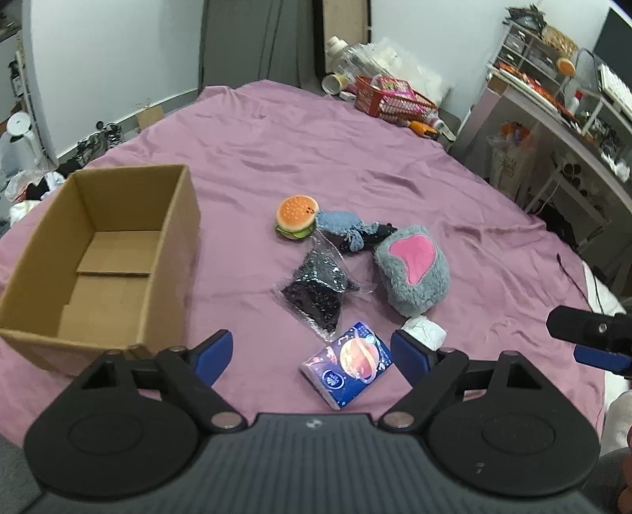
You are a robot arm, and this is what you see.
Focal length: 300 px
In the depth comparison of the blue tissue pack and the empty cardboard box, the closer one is the blue tissue pack.
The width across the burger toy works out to 4.7 cm.
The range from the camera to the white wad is 26.1 cm.
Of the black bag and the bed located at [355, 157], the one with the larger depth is the bed.
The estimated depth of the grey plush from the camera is 26.1 cm.
